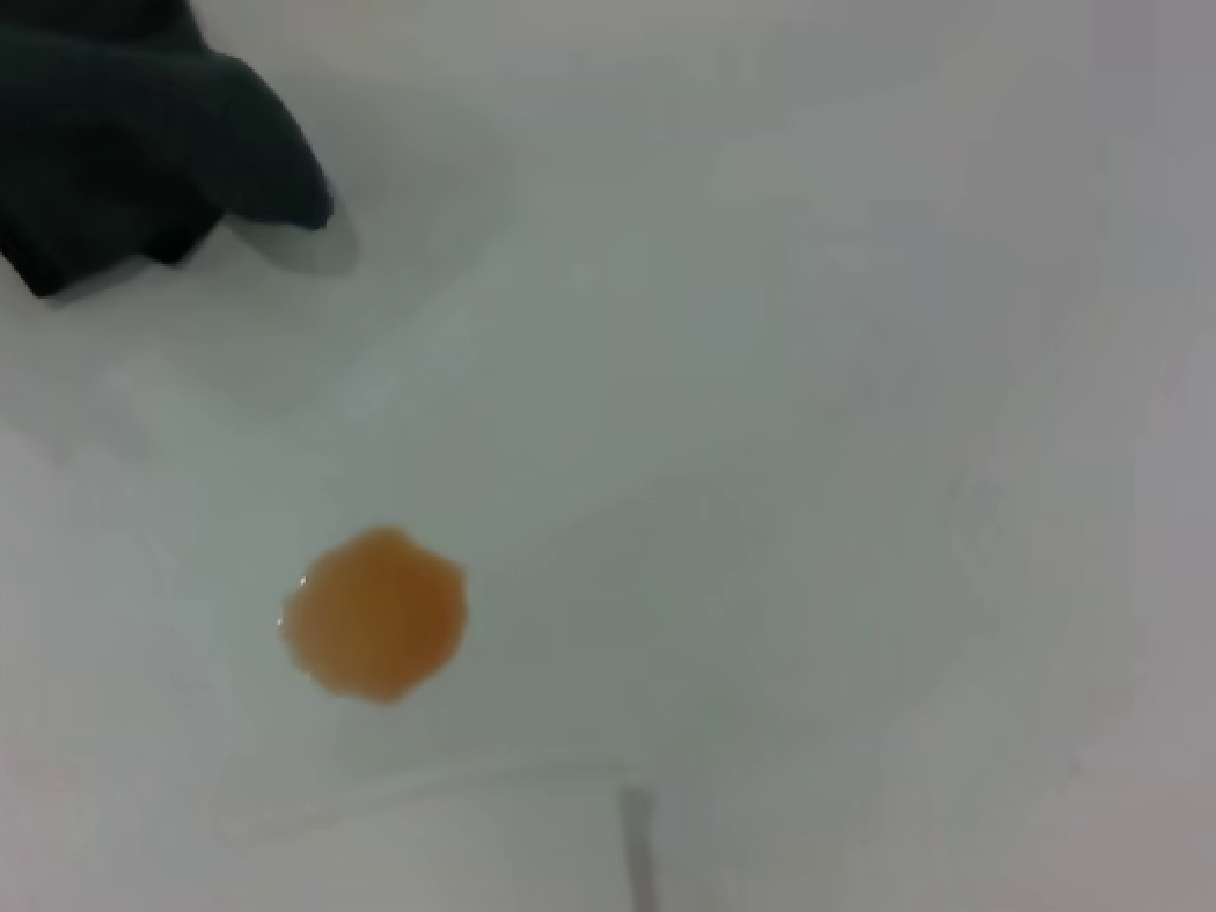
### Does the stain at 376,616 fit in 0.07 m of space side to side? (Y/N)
Y.

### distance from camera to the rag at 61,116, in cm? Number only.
32.8

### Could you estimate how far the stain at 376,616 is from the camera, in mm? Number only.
311

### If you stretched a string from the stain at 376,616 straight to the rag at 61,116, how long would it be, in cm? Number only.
13.8

